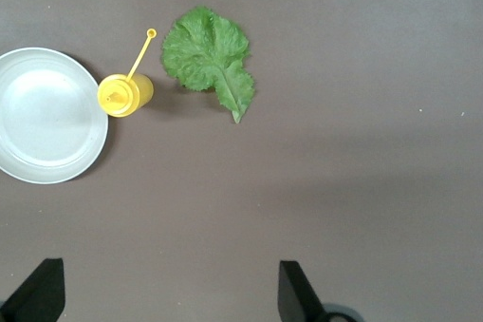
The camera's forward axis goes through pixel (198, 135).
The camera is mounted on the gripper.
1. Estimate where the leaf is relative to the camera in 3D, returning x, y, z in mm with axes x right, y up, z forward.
(11, 126, 517)
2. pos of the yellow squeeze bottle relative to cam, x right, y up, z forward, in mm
(-81, 46, 400)
